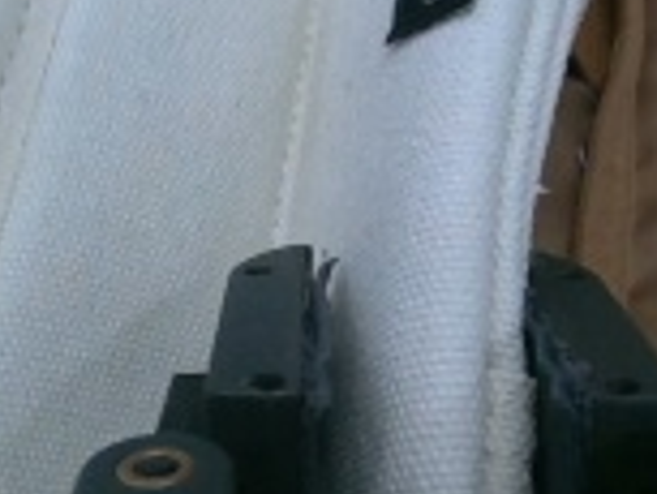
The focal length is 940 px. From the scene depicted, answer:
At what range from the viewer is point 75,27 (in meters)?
0.161

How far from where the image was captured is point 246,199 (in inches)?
6.00

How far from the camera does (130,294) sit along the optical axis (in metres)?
0.143

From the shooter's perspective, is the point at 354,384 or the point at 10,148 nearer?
the point at 354,384

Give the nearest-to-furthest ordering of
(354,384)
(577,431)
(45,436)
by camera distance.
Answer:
(577,431) < (354,384) < (45,436)

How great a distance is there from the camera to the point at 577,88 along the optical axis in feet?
0.495

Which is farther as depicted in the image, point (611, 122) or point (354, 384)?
point (611, 122)

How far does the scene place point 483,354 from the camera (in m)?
0.094

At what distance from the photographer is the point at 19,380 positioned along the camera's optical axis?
0.133 meters

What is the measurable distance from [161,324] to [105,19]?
0.055m

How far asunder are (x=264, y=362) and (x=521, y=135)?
1.66 inches

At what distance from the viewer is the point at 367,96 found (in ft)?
0.413

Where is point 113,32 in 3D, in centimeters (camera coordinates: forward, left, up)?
(16.2, 3.6, 3.6)

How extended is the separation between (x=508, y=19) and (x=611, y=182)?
0.044 meters

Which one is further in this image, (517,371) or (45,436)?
(45,436)

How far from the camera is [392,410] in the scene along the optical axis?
0.307 ft

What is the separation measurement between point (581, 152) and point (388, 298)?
0.197ft

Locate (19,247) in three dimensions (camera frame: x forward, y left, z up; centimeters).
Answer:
(14.2, 4.7, 0.0)

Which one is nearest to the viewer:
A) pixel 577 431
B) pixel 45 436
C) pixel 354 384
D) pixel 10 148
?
pixel 577 431

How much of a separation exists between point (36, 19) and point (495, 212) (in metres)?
0.097

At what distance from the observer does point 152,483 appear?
0.072 meters

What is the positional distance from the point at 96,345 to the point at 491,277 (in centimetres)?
6.6

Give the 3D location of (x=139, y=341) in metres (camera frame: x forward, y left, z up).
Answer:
(0.141, 0.029, -0.014)
